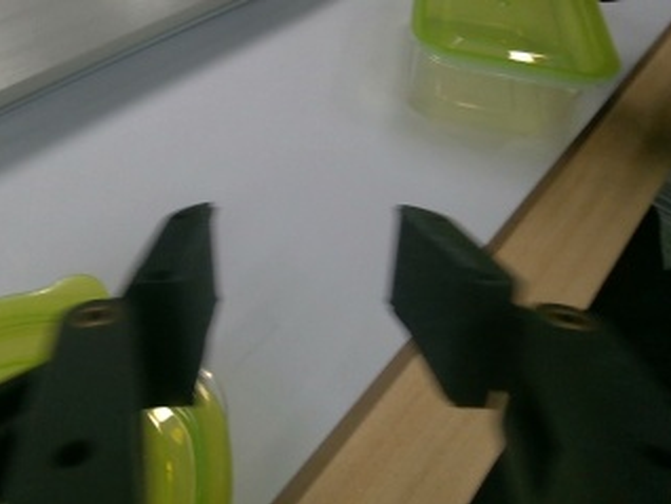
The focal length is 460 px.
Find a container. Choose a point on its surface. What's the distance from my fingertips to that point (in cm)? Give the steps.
Where the fingertips would meet: at (315, 261), depth ≈ 11.2 cm
Container: at (509, 53), depth ≈ 24.2 cm
Ahead = object depth - fingertip depth = 24.2 - 11.2 = 13.0 cm
Right of the fingertips ≈ 11.5 cm
Down from the fingertips ≈ -10.8 cm
Total distance = √(ahead² + right² + down²) = √(13.0² + 11.5² + (-10.8)²) = 20.4 cm
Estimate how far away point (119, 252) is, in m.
0.22
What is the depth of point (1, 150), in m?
0.25
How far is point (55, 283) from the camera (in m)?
0.20
